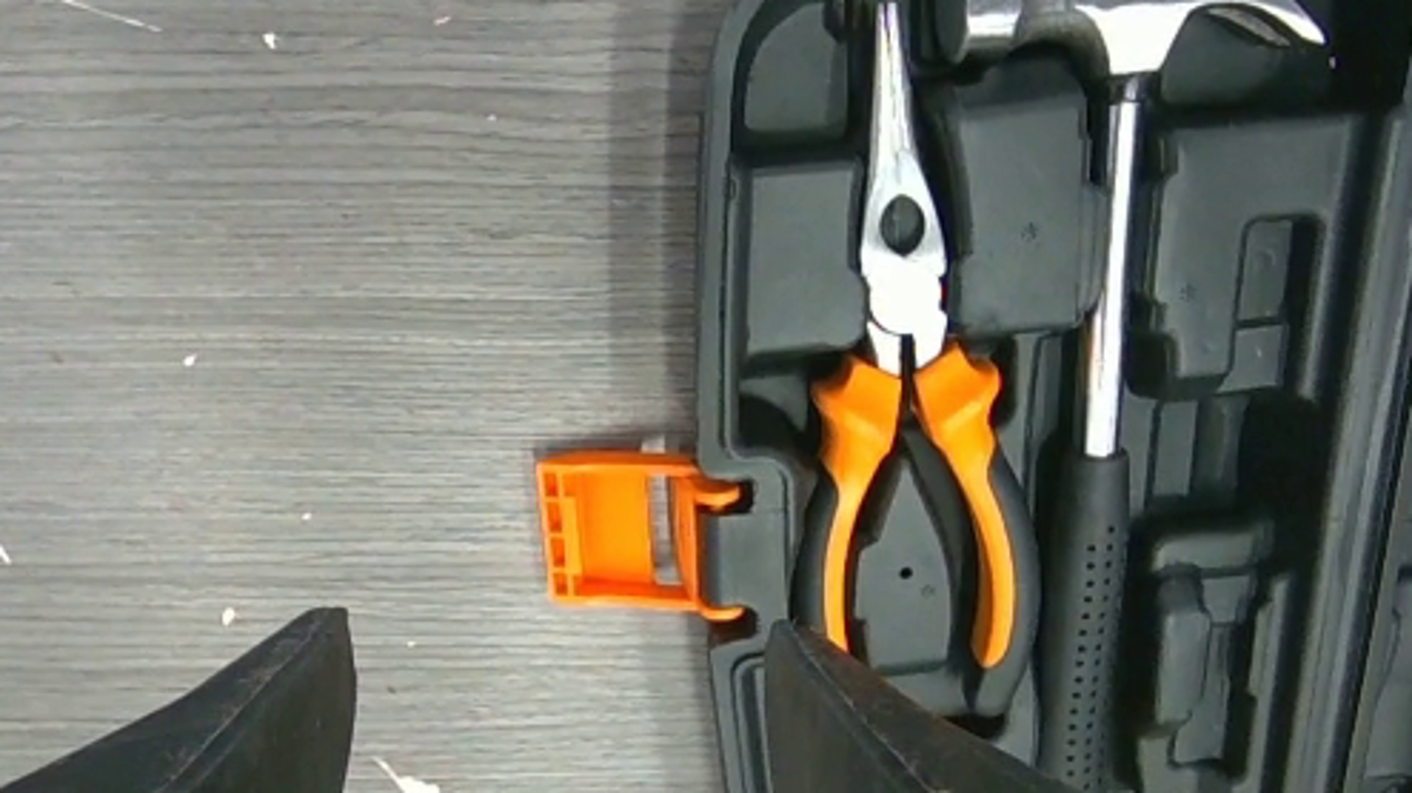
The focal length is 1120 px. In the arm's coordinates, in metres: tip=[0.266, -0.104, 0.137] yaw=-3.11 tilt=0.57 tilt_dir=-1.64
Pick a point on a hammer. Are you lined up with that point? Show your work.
Hammer: at (1113, 4)
Spot straight below the gripper: (519, 425)
Error right in the picture ≈ 0.114 m
Error up in the picture ≈ 0.091 m
Picture right, in the arm's axes = (cos(yaw), sin(yaw)) = (cos(-3.11), sin(-3.11)) = (-1.000, -0.032)
Picture up, in the arm's axes = (-sin(yaw), cos(yaw)) = (0.032, -1.000)
Move = error right × picture right + error up × picture up = 0.114 × (-1.000, -0.032) + 0.091 × (0.032, -1.000) = (-0.111, -0.095) m
Target = tip + move = (0.266, -0.104) + (-0.111, -0.095) = (0.155, -0.199) m
Distance to move = √((-0.111)² + (-0.095)²) = 0.146 m
Lined up (within 0.02 m)? 0.146 ≥ 0.02, so no
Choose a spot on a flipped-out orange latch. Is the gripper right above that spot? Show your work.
Flipped-out orange latch: at (611, 506)
Spot straight below the gripper: (519, 425)
Error right in the picture ≈ 0.021 m
Error up in the picture ≈ -0.019 m
Picture right, in the arm's axes = (cos(yaw), sin(yaw)) = (cos(-3.11), sin(-3.11)) = (-1.000, -0.032)
Picture up, in the arm's axes = (-sin(yaw), cos(yaw)) = (0.032, -1.000)
Move = error right × picture right + error up × picture up = 0.021 × (-1.000, -0.032) + (-0.019) × (0.032, -1.000) = (-0.022, 0.018) m
Target = tip + move = (0.266, -0.104) + (-0.022, 0.018) = (0.244, -0.086) m
Distance to move = √((-0.022)² + 0.018²) = 0.028 m
Lined up (within 0.02 m)? 0.028 ≥ 0.02, so no
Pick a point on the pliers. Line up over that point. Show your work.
Pliers: at (902, 263)
Spot straight below the gripper: (519, 425)
Error right in the picture ≈ 0.079 m
Error up in the picture ≈ 0.041 m
Picture right, in the arm's axes = (cos(yaw), sin(yaw)) = (cos(-3.11), sin(-3.11)) = (-1.000, -0.032)
Picture up, in the arm's axes = (-sin(yaw), cos(yaw)) = (0.032, -1.000)
Move = error right × picture right + error up × picture up = 0.079 × (-1.000, -0.032) + 0.041 × (0.032, -1.000) = (-0.078, -0.044) m
Target = tip + move = (0.266, -0.104) + (-0.078, -0.044) = (0.188, -0.148) m
Distance to move = √((-0.078)² + (-0.044)²) = 0.090 m
Lined up to begin with (within 0.02 m)? 0.090 ≥ 0.02, so no
